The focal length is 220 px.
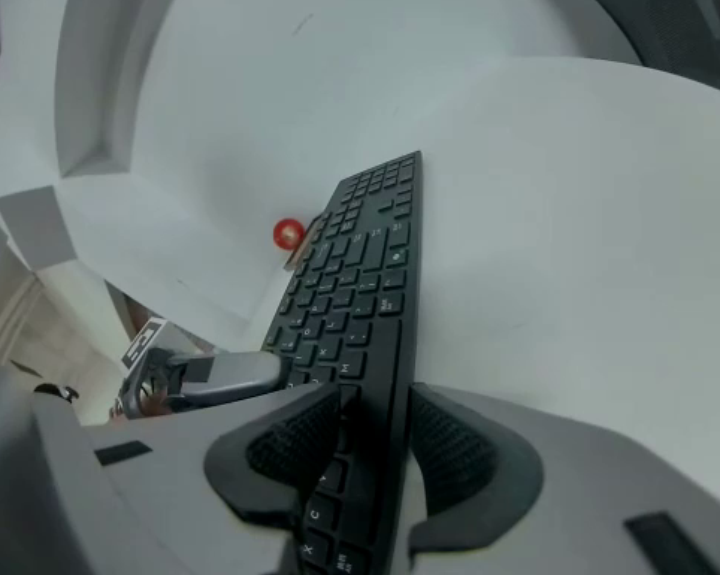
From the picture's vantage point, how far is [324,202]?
1.724ft

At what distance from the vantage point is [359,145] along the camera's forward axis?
0.411m

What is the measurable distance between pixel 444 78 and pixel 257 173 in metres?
0.451

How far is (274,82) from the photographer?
1.065 feet

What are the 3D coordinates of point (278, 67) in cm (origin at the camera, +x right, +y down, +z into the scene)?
(-16.0, -40.7, 30.2)

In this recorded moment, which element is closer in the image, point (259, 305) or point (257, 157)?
point (257, 157)

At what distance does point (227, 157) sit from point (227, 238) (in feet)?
0.886

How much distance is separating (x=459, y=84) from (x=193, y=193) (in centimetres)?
70.2

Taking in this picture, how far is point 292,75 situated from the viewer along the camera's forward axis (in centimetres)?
31.3

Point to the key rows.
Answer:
(362,278)

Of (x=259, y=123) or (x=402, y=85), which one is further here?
(x=259, y=123)

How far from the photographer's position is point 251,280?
668 millimetres

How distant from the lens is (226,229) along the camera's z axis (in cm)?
62.3

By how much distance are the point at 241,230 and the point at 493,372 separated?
27.82 inches

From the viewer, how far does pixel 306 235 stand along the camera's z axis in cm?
53.9

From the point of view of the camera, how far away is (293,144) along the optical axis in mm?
421

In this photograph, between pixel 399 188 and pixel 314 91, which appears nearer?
pixel 399 188

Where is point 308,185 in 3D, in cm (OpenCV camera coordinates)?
(-12.4, -23.8, 49.6)
